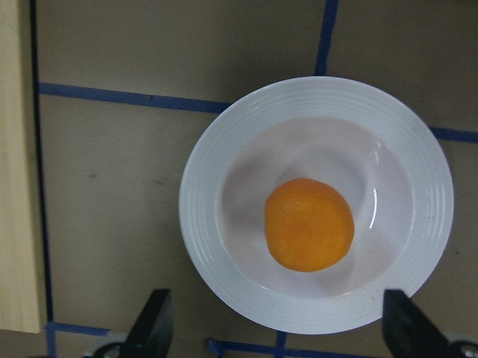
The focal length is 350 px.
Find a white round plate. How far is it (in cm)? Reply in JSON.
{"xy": [337, 132], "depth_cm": 30.3}
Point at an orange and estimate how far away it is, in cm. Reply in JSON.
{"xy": [309, 220], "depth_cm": 27.8}
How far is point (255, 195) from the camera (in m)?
0.328
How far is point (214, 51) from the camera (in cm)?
31.4
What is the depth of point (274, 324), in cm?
34.2
